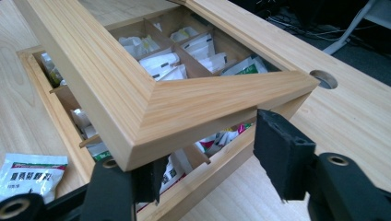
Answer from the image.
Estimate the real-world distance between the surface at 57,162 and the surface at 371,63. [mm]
~2104 mm
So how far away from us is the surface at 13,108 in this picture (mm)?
~254 mm
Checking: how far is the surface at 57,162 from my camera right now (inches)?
~8 in
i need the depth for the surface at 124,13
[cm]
~42 cm
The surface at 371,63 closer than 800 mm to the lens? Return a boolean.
False
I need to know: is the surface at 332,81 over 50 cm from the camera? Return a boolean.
False
